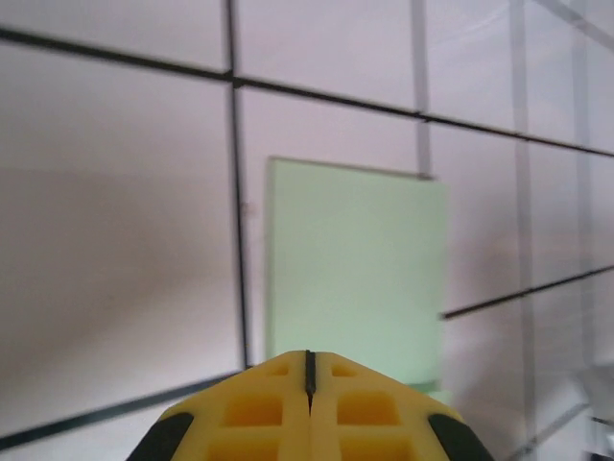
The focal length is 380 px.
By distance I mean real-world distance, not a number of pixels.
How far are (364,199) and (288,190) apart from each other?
0.038m

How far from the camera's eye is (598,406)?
308mm

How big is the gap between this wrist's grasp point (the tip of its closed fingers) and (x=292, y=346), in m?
0.047

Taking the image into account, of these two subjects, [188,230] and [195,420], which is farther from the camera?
[188,230]

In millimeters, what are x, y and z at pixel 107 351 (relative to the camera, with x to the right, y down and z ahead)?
(-55, 33, 105)

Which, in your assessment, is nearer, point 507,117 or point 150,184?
point 150,184

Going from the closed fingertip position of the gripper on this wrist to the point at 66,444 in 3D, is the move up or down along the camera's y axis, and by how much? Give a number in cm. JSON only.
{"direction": "down", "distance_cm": 2.2}

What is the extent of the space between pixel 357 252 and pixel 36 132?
0.377ft

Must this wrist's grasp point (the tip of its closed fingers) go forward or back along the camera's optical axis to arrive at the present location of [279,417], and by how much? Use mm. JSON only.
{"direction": "back", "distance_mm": 23}

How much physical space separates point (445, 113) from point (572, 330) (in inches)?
8.14

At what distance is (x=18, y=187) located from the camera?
9.4 cm

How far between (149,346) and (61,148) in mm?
60

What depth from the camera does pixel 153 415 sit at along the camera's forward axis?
112 millimetres

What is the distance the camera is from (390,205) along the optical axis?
0.170 metres

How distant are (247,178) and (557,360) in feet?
0.876

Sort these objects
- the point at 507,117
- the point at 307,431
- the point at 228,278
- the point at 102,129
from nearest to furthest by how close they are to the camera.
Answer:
the point at 307,431
the point at 102,129
the point at 228,278
the point at 507,117

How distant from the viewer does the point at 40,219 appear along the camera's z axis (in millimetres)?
96

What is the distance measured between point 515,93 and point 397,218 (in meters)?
0.137

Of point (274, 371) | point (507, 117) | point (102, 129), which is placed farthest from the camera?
point (507, 117)

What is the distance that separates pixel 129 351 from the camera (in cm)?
10.8

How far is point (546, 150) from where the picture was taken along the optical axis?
10.23 inches

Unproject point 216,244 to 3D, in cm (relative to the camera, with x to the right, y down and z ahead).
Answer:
(-2.9, 0.4, 12.3)

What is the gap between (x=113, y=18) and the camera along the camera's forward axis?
106 mm

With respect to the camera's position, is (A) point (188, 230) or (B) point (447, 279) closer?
(A) point (188, 230)

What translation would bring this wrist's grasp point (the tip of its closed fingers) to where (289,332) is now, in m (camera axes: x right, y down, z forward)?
(-0.007, 0.002, 0.045)

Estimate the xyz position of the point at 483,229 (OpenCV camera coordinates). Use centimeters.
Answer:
(10.0, -0.2, 21.3)

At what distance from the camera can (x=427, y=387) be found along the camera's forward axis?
0.184 meters
